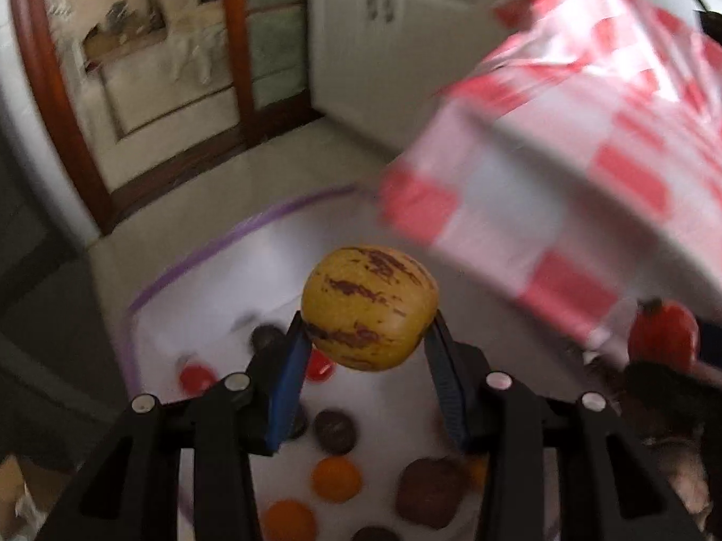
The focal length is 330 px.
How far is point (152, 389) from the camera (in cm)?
18.2
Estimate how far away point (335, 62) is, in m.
1.139
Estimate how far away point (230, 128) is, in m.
1.457
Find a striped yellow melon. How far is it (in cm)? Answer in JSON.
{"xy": [369, 303], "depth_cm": 9.3}
